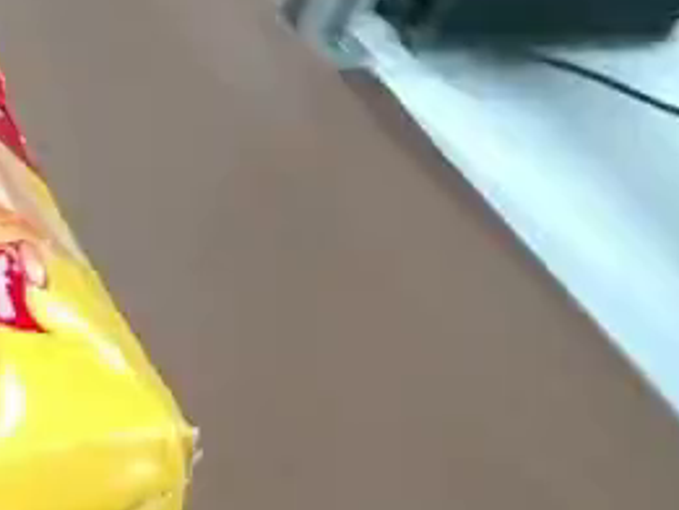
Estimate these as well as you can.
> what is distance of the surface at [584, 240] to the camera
approximately 0.583 m
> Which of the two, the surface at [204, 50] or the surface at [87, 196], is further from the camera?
the surface at [204, 50]
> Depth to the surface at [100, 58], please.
approximately 0.525 m
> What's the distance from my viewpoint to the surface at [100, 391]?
approximately 0.118 m
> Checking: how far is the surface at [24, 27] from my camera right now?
approximately 0.518 m
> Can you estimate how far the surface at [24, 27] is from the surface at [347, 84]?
approximately 0.190 m
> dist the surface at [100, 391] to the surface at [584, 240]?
approximately 0.492 m
